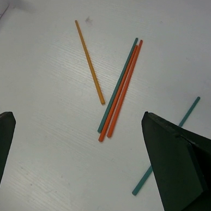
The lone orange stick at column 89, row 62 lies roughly 27.2 cm from the fingertips.
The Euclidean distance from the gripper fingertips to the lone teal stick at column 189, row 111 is 26.4 cm.
